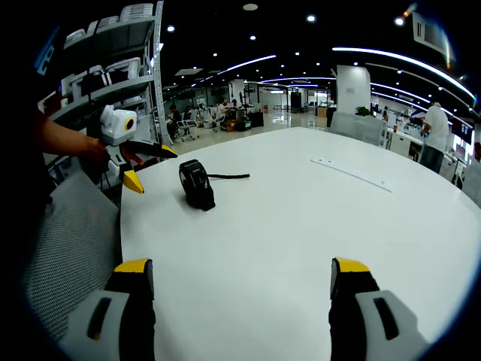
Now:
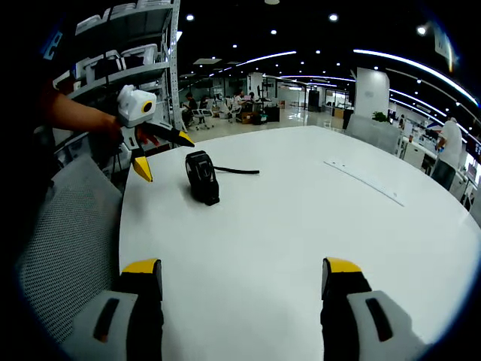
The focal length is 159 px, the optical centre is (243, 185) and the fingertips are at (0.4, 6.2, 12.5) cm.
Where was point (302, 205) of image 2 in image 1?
[294, 202]
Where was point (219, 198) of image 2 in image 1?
[214, 203]
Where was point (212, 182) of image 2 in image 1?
[206, 188]
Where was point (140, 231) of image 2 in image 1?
[140, 241]
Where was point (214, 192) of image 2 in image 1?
[209, 198]
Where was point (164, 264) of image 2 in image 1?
[156, 266]
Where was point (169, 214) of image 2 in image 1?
[166, 223]
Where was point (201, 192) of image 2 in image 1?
[197, 198]
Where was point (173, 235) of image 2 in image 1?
[174, 241]
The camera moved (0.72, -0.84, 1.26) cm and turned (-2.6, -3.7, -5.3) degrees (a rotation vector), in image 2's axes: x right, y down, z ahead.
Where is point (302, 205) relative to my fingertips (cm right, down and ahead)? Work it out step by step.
Same point in image 1: (294, 202)
Lens distortion: small
With the camera's turn undone = (294, 202) rotated by (2.6, 3.7, 5.3) degrees = (304, 200)
Parallax in y = 200 - 205 = -5 px, too small to triangulate
Estimated depth ~ 29.4 cm
Right of the camera ~ 11.5 cm
Down from the camera ~ 3.9 cm
Offset = (right, down, depth) - fingertips = (11.5, 3.9, 29.4) - (0.4, 6.2, 12.5) = (11.1, -2.3, 16.9) cm
Would closing now pinch that exact spot? no
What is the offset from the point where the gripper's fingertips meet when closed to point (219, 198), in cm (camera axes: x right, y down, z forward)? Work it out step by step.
Same point in image 1: (214, 203)
Lens distortion: small
With the camera's turn undone = (214, 203) rotated by (2.6, 3.7, 5.3) degrees = (223, 193)
Parallax in y = 193 - 198 = -5 px, too small to triangulate
Estimated depth ~ 31.8 cm
Right of the camera = (x - centre x) * depth / focal length = (219 - 243) * 31.8 / 159 = -4.8 cm
Down from the camera = (y - centre y) * depth / focal length = (198 - 185) * 31.8 / 159 = 2.6 cm
Offset = (right, down, depth) - fingertips = (-4.8, 2.6, 31.8) - (0.4, 6.2, 12.5) = (-5.2, -3.6, 19.3) cm
Would closing now pinch that exact spot? no
